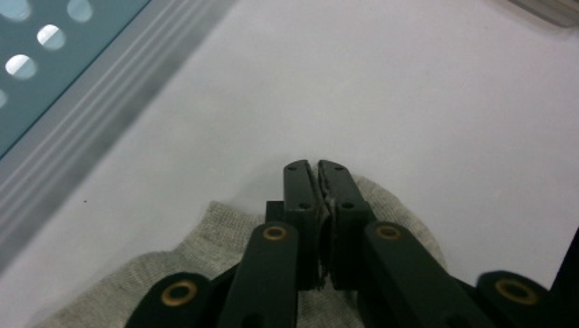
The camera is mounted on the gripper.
Q: The spot at (297, 239) or the light grey knitted sock @ (226, 235), farther from camera? Tell me briefly.
A: The light grey knitted sock @ (226, 235) is the farther one.
Q: Now find how far the light grey knitted sock @ (226, 235) is from the spot at (43, 249). Tell me briefly.
A: About 7.1cm apart.
Q: Where along the depth axis is the spot at (368, 146), counting from the camera? Tell me briefly.
A: It's roughly 12.1cm from the lens.
Q: Tell me how far into the scene the spot at (175, 209) sits, measured from the camera. Tell me briefly.
A: That's 11.6cm.
Q: Does the spot at (60, 71) fall at a range of less than 20cm from the camera? Return a boolean.
A: True
Q: From where this photo was taken, how far away is the spot at (279, 167)? Tell me briefly.
A: The camera is 11.9cm from the spot at (279, 167).
Q: does the spot at (43, 249) exceed 23cm in distance from the camera
Return a boolean.
A: False
Q: What's the camera depth reading for the spot at (561, 146)? Tell me briefly.
A: Approximately 11.9cm.
